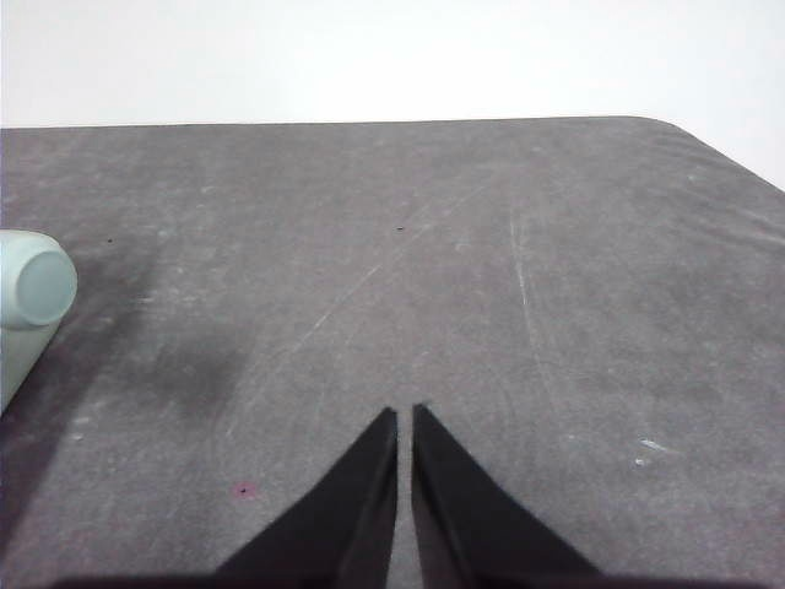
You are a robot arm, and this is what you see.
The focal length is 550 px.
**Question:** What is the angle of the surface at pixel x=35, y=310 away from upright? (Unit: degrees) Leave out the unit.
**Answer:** 2

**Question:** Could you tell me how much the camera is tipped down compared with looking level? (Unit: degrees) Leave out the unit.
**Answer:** 34

